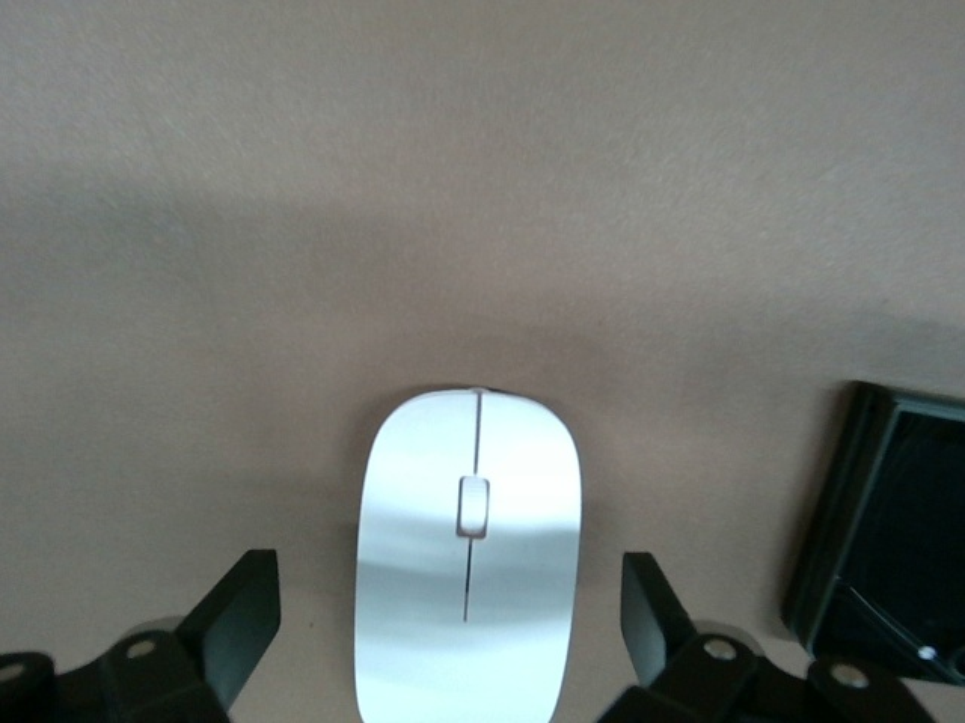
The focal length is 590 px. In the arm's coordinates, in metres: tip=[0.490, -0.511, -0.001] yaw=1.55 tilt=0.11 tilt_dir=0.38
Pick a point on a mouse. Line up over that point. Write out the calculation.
Mouse: at (469, 556)
Going straight down, the gripper lands at: (450, 588)
Offset right in the picture ≈ 0.006 m
Offset up in the picture ≈ 0.021 m
Picture right, in the arm's axes = (cos(yaw), sin(yaw)) = (cos(1.55), sin(1.55)) = (0.021, 1.000)
Picture up, in the arm's axes = (-sin(yaw), cos(yaw)) = (-1.000, 0.021)
Move = offset right * picture right + offset up * picture up = 0.006 * (0.021, 1.000) + 0.021 * (-1.000, 0.021) = (-0.021, 0.006) m
Target = tip + move = (0.490, -0.511) + (-0.021, 0.006) = (0.469, -0.505) m
Length of the move = sqrt((-0.021)^2 + 0.006^2) = 0.022 m
Lined up before the move (within 0.02 m)? 0.022 >= 0.02, so no
